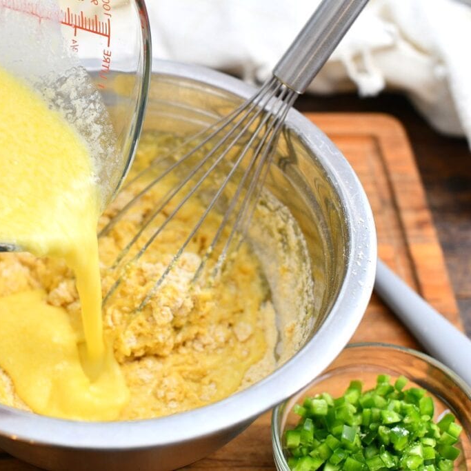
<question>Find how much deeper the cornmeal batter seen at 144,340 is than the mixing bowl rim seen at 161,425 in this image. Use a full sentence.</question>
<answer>Compared with the mixing bowl rim seen at 161,425, the cornmeal batter seen at 144,340 is farther from the lens by 3.7 in.</answer>
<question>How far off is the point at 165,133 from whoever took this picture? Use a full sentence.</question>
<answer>As far as I can tell, the point at 165,133 is 22.9 in from the camera.</answer>
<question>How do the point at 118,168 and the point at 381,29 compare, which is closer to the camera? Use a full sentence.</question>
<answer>Between the point at 381,29 and the point at 118,168, the nearer to the camera turns out to be the point at 118,168.</answer>
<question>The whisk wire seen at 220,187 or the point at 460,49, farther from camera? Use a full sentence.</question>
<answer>Of the whisk wire seen at 220,187 and the point at 460,49, the more distant from the viewpoint is the point at 460,49.</answer>
